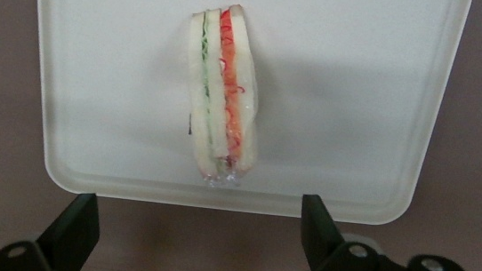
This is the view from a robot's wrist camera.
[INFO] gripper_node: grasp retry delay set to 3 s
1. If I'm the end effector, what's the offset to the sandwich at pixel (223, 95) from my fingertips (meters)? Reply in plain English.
It's 0.01 meters to the right, 0.03 meters up and 0.11 meters forward.
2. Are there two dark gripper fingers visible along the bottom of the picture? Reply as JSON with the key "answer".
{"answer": "yes"}
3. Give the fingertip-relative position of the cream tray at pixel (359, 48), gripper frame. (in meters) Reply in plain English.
0.14 meters to the right, 0.06 meters up and 0.17 meters forward.
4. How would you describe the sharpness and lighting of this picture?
Slightly soft, with dim, even lighting
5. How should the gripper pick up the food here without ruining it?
Gently, with a light squeeze
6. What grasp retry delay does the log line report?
The log reports a grasp retry delay of 3 s.
